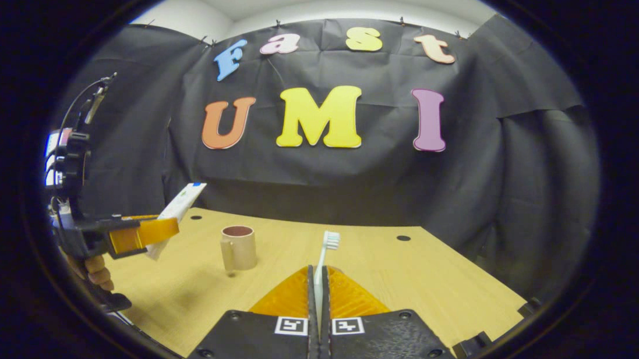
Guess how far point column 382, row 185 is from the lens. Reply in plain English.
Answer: About 76.2cm.
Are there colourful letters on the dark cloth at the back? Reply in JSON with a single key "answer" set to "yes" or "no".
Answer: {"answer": "yes"}
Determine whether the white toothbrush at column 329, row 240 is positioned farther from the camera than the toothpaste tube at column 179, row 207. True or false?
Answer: false
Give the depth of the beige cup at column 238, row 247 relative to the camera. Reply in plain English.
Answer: The depth is 37.1cm.
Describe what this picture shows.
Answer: A gripper with orange fingers holds a toothbrush over a light wooden table with a mug on it, while another gripper on the left holds a white tube, in front of a black cloth with colourful letters.
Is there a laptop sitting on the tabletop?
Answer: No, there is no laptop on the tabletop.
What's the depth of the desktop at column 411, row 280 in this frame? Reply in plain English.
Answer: It's roughly 34.9cm from the lens.
